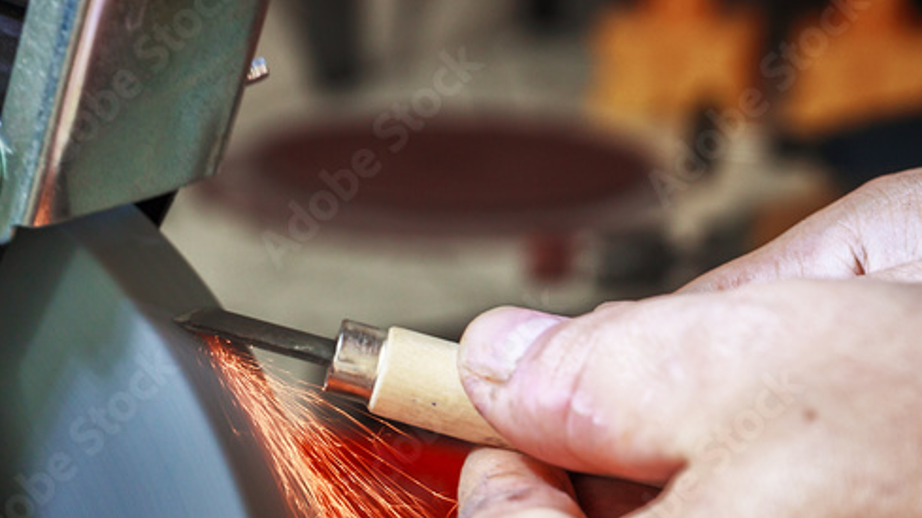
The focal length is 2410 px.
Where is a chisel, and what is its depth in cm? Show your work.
Pixel: (368, 370)
Edges: (187, 313), (508, 445)
Size in the image = √((508 - 187)² + (445 - 313)²) = 347 px
Physical size ≈ 5.5 cm
Depth = focal length · physical size / size in the image = 2410 · 5.5 / 347 = 38.2 cm
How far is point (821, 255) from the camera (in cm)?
42.5
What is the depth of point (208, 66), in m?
0.370
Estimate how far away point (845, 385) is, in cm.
33.2
